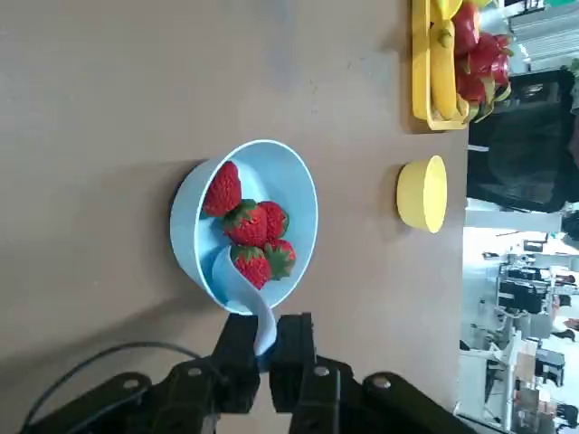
[request] What is the depth value of pixel [70, 359]? Tell me briefly.
[reply] 19.3 cm.
[request] How far is the blue bowl at [291, 192] from where the picture was taken? Answer in a sentence.
[reply] The camera is 28.3 cm from the blue bowl at [291, 192].
[request] Which is farther from the spot the photo was taken from, pixel [126, 194] or pixel [492, 357]? Answer in a sentence.
[reply] Pixel [492, 357] is deeper.
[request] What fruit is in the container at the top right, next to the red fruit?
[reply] A banana
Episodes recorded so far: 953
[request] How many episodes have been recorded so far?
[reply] 953 episodes
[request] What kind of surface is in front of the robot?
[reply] It is a plain, brownish-grey tabletop.
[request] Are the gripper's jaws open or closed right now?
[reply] Closed on a handle
[request] closer to camera: pixel [535, 150] or the yellow bowl at [422, 193]? Answer in a sentence.
[reply] That would be the yellow bowl at [422, 193].
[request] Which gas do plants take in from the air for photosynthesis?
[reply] Carbon dioxide
